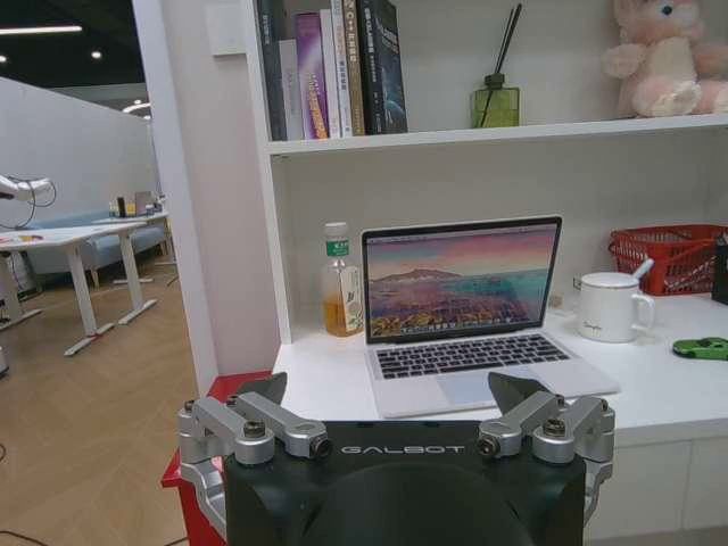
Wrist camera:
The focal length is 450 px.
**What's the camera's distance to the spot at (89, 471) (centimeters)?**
171.5 centimeters.

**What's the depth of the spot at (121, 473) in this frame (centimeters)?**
168.3 centimeters.

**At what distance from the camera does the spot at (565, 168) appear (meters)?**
0.987 meters.

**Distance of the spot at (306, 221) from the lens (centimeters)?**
97.8 centimeters.

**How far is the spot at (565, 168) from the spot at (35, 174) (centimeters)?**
508.3 centimeters.

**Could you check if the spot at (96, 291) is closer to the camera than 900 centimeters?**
Yes.

